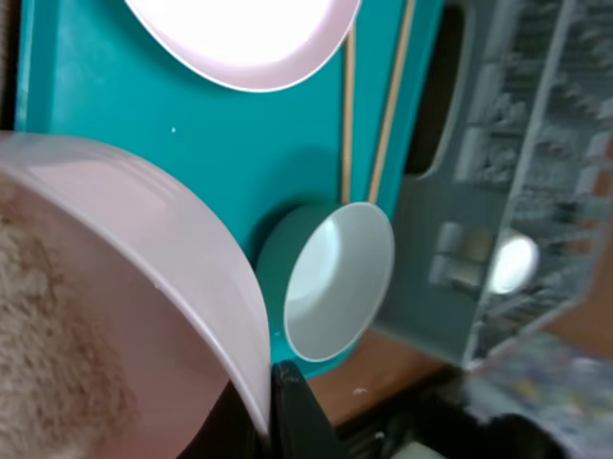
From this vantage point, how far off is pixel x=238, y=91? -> 248mm.
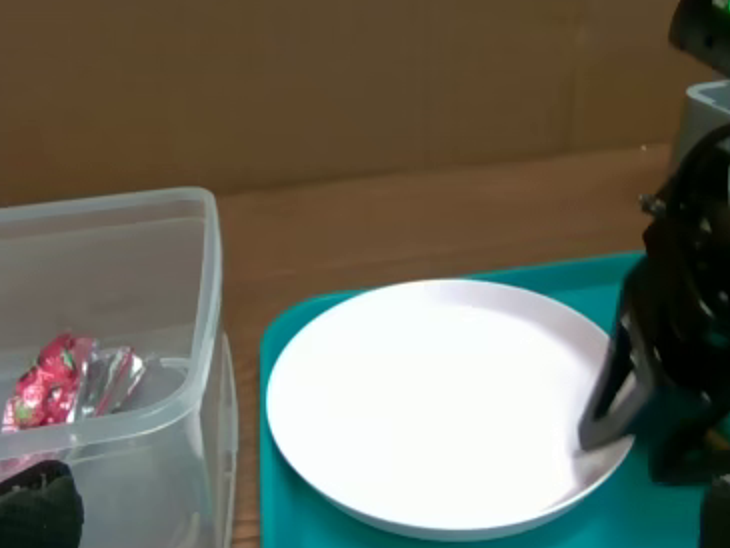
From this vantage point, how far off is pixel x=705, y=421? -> 262mm.
